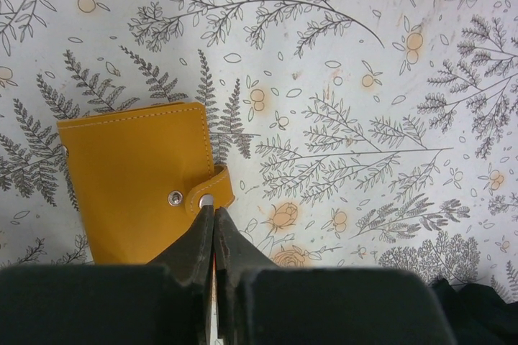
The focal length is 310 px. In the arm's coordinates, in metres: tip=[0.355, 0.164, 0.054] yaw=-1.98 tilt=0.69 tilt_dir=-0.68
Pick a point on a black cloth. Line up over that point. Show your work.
Black cloth: pixel (483, 318)
Going straight down, the gripper lands at: (202, 196)
Gap right in the picture ≈ 0.224 m
Gap up in the picture ≈ -0.114 m
Picture right, in the arm's axes = (cos(yaw), sin(yaw)) = (cos(-1.98), sin(-1.98)) = (-0.398, -0.917)
Picture up, in the arm's axes = (-sin(yaw), cos(yaw)) = (0.917, -0.398)
Move = gap right × picture right + gap up × picture up = 0.224 × (-0.398, -0.917) + (-0.114) × (0.917, -0.398) = (-0.194, -0.160) m
New position = tip + move = (0.355, 0.164) + (-0.194, -0.160) = (0.161, 0.004) m
Distance to move = √((-0.194)² + (-0.160)²) = 0.251 m
Lined up before the move (within 0.02 m)? 0.251 ≥ 0.02, so no
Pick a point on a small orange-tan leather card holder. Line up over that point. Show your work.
Small orange-tan leather card holder: pixel (139, 158)
Going straight down, the gripper lands at: (202, 196)
Gap right in the picture ≈ -0.034 m
Gap up in the picture ≈ 0.023 m
Picture right, in the arm's axes = (cos(yaw), sin(yaw)) = (cos(-1.98), sin(-1.98)) = (-0.398, -0.917)
Picture up, in the arm's axes = (-sin(yaw), cos(yaw)) = (0.917, -0.398)
Move = gap right × picture right + gap up × picture up = -0.034 × (-0.398, -0.917) + 0.023 × (0.917, -0.398) = (0.035, 0.022) m
New position = tip + move = (0.355, 0.164) + (0.035, 0.022) = (0.390, 0.186) m
Distance to move = √(0.035² + 0.022²) = 0.041 m
Lined up before the move (within 0.02 m)? 0.041 ≥ 0.02, so no
